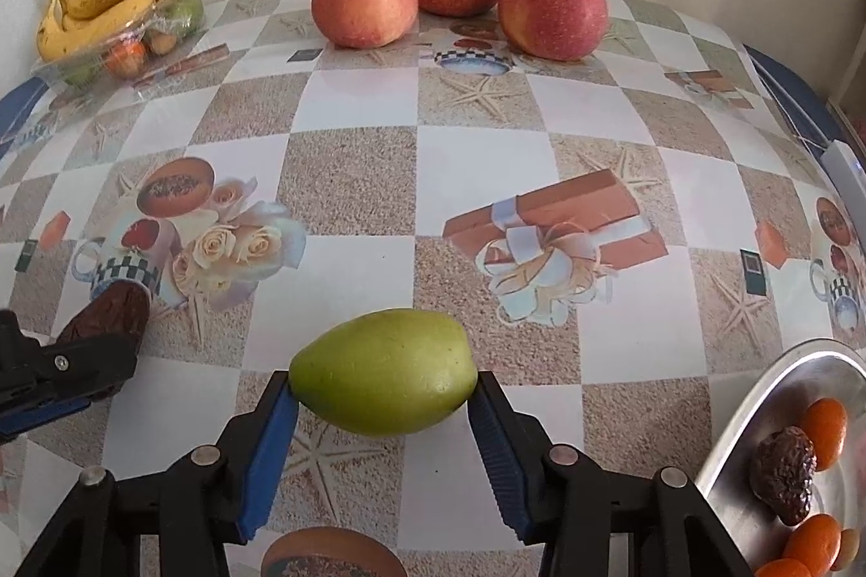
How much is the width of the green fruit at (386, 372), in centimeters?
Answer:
About 3.4 centimeters.
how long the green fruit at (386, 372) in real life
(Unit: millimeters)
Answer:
About 50 millimeters.
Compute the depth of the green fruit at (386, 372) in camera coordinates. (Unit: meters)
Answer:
Maybe 0.099 meters.
